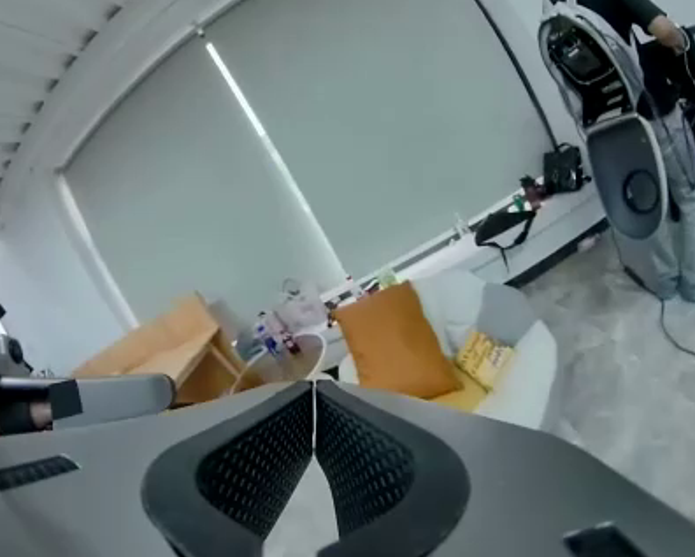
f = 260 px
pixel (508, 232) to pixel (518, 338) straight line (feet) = 3
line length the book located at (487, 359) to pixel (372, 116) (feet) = 5
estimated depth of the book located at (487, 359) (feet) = 3
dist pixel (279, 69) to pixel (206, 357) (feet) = 6
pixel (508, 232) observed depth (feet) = 5
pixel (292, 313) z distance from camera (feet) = 6
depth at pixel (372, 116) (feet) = 5
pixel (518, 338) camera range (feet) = 3
